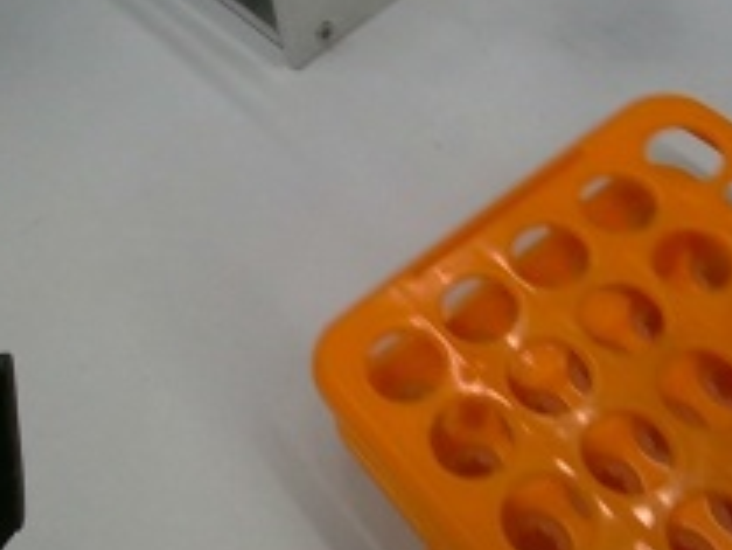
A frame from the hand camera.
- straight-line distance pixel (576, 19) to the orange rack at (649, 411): 18.1 cm.
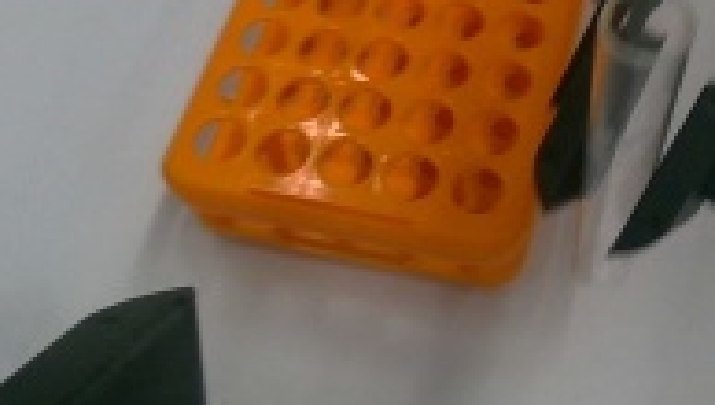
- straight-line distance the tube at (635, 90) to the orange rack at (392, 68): 14.7 cm.
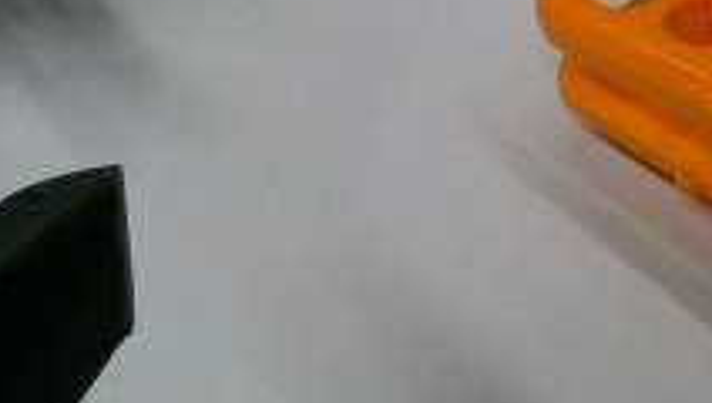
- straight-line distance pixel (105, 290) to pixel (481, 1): 20.8 cm.
